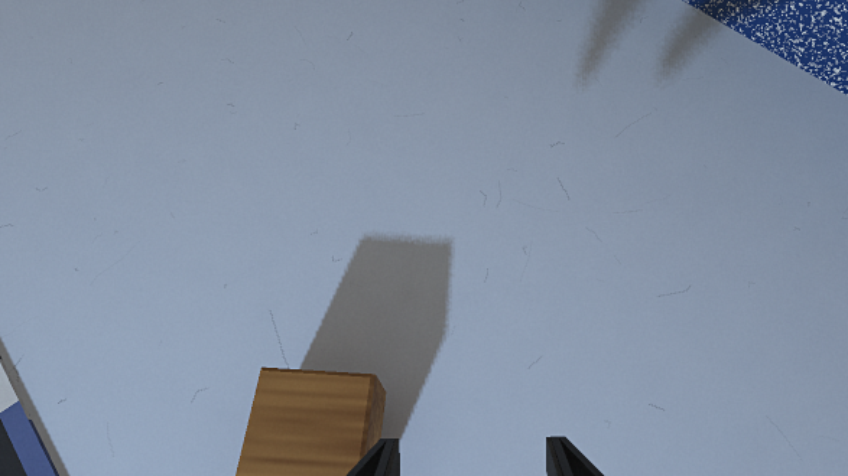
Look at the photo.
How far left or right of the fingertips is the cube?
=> Left: 52 mm
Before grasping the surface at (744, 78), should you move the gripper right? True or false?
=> True
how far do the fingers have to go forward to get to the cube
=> About 58 mm
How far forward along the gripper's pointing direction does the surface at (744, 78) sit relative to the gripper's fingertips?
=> About 204 mm
